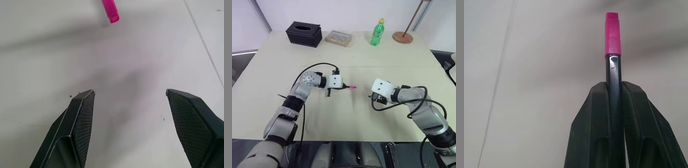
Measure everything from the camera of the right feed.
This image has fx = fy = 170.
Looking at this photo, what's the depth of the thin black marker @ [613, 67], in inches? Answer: 3.8 in.
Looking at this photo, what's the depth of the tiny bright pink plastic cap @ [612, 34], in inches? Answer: 4.2 in.
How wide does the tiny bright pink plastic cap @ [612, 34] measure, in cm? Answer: 1.0 cm.
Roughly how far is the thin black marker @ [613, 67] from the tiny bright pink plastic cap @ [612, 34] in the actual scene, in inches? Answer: 0.9 in.
